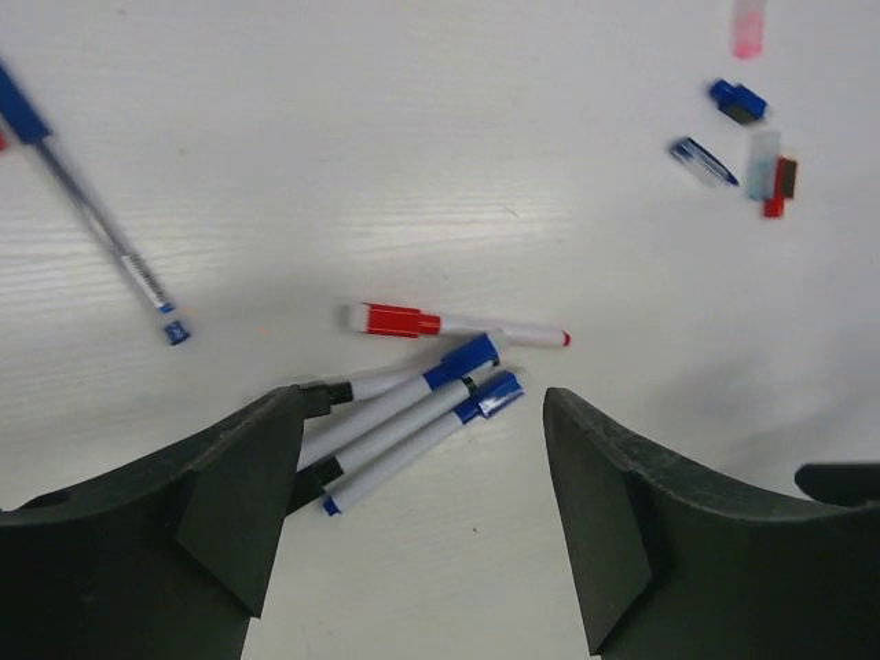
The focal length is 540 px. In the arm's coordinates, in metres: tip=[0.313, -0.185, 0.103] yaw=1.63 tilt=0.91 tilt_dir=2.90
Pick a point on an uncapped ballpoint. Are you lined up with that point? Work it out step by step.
Uncapped ballpoint: pixel (95, 219)
Spot straight below the gripper: (354, 368)
Offset right in the picture: about -0.097 m
Offset up in the picture: about 0.060 m
Picture right, in the arm's axes = (cos(yaw), sin(yaw)) = (cos(1.63), sin(1.63)) = (-0.059, 0.998)
Picture up, in the arm's axes = (-sin(yaw), cos(yaw)) = (-0.998, -0.059)
Move = offset right * picture right + offset up * picture up = -0.097 * (-0.059, 0.998) + 0.060 * (-0.998, -0.059) = (-0.054, -0.100) m
Goal = tip + move = (0.313, -0.185) + (-0.054, -0.100) = (0.259, -0.285) m
Length of the move = sqrt((-0.054)^2 + (-0.100)^2) = 0.114 m
Lined up (within 0.02 m)? 0.114 >= 0.02, so no
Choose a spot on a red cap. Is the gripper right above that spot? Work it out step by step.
Red cap: pixel (400, 321)
Spot straight below the gripper: (354, 368)
Offset right in the picture: about 0.018 m
Offset up in the picture: about 0.021 m
Picture right, in the arm's axes = (cos(yaw), sin(yaw)) = (cos(1.63), sin(1.63)) = (-0.059, 0.998)
Picture up, in the arm's axes = (-sin(yaw), cos(yaw)) = (-0.998, -0.059)
Move = offset right * picture right + offset up * picture up = 0.018 * (-0.059, 0.998) + 0.021 * (-0.998, -0.059) = (-0.022, 0.017) m
Goal = tip + move = (0.313, -0.185) + (-0.022, 0.017) = (0.291, -0.168) m
Length of the move = sqrt((-0.022)^2 + 0.017^2) = 0.028 m
Lined up (within 0.02 m)? 0.028 >= 0.02, so no
